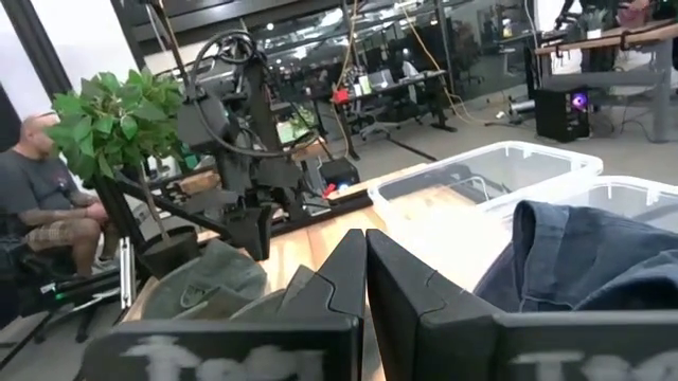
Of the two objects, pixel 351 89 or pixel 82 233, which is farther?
pixel 351 89

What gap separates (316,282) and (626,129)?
3.998m

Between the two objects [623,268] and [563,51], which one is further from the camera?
[563,51]

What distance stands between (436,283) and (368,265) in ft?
0.077

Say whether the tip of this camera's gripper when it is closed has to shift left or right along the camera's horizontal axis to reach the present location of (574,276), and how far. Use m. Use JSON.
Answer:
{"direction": "right", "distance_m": 0.201}

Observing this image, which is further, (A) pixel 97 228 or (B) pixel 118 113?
(A) pixel 97 228

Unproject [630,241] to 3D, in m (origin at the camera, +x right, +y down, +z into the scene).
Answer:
(0.242, 0.044, 0.281)

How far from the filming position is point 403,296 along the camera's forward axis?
0.222 ft

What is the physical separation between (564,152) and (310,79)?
4.505m

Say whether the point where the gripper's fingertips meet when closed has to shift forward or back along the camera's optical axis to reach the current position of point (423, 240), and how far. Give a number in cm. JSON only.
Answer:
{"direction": "forward", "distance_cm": 23.6}

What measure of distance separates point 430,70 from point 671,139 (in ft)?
8.582

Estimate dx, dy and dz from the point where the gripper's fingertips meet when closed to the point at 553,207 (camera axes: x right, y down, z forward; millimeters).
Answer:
(194, -1, 215)

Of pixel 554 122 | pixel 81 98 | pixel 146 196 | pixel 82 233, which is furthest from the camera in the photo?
pixel 554 122

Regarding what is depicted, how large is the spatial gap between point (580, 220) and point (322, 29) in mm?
4736

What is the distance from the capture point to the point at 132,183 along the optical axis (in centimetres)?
71.5

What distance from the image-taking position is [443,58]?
459.3 centimetres

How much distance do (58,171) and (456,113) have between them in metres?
4.492

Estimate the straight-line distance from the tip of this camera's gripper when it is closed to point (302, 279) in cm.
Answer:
38.6

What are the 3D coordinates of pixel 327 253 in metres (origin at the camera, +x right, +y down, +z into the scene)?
(-0.022, 0.124, 0.667)

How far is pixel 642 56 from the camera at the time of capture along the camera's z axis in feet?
9.373

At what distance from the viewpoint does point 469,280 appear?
0.368 meters

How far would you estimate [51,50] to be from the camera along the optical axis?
645mm

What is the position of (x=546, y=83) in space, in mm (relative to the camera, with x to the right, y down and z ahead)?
(2009, -1032, 3299)

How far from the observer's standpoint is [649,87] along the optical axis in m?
2.640

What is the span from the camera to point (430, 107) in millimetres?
4762

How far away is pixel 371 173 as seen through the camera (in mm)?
3540

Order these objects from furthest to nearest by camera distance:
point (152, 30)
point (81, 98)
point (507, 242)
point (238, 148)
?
point (152, 30) > point (81, 98) > point (238, 148) > point (507, 242)
